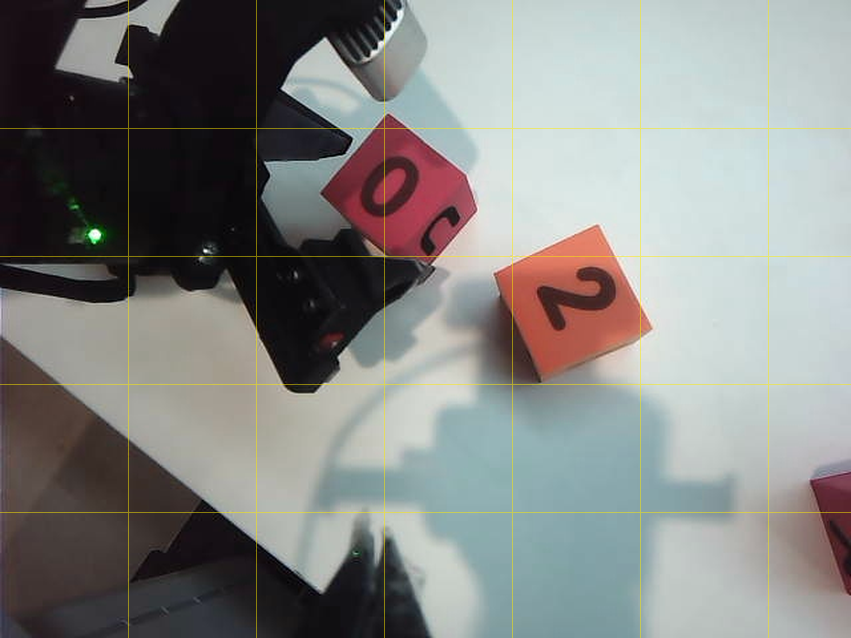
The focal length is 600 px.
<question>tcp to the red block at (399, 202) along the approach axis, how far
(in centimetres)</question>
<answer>20.7</answer>
